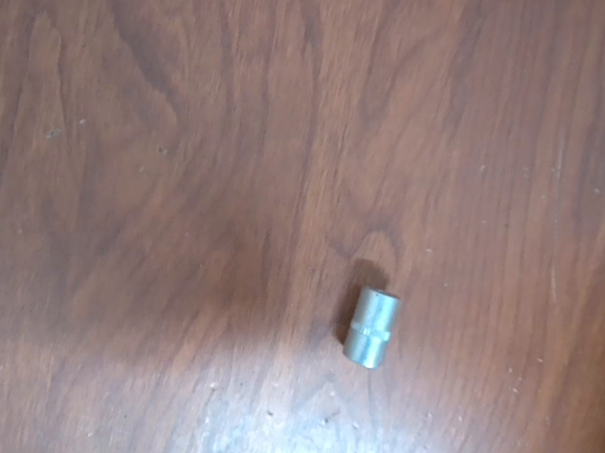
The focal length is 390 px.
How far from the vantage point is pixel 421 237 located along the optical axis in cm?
14.6

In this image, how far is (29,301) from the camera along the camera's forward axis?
12.2 centimetres

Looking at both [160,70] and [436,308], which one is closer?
[160,70]

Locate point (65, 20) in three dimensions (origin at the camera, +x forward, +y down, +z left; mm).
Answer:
(120, -60, 74)

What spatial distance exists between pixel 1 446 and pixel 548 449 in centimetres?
20.8

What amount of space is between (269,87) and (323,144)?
25 millimetres

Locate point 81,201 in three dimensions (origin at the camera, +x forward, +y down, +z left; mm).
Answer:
(123, -7, 73)

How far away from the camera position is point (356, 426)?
0.145 metres

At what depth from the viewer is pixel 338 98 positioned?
5.41 inches

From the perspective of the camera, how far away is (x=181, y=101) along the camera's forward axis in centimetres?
12.8

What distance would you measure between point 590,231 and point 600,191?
0.015 metres

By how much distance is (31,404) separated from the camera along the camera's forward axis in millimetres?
123

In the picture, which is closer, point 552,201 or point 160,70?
point 160,70

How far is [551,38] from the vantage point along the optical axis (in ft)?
0.494

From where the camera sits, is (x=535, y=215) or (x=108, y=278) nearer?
(x=108, y=278)

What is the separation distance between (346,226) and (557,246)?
0.276 feet

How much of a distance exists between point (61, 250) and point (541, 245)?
0.173 m

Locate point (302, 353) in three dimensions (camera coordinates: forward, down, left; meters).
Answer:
(0.140, 0.044, 0.000)

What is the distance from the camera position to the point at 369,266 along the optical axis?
14.2 centimetres

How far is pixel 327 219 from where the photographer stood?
139 mm
